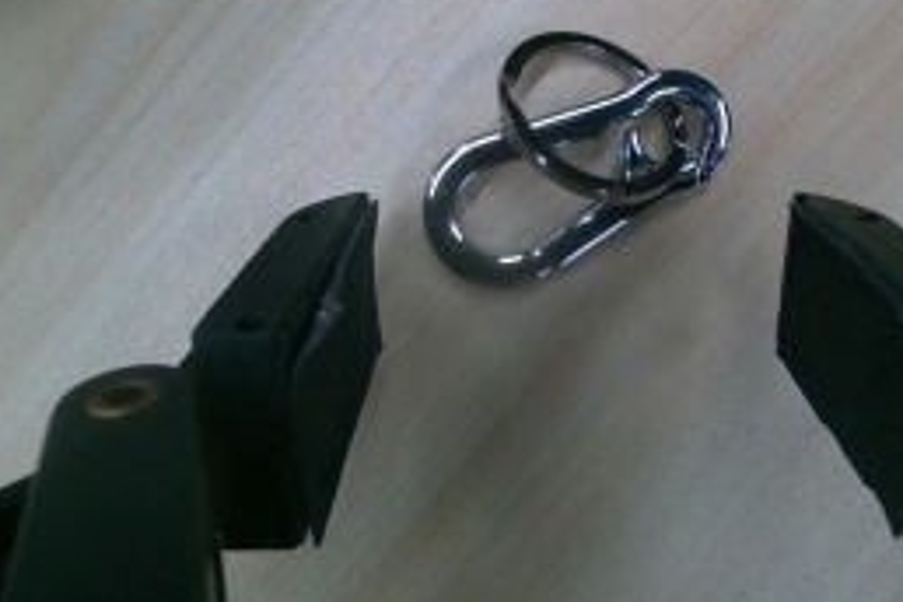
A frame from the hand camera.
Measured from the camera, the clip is 5 inches away.
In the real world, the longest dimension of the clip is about 2 inches.
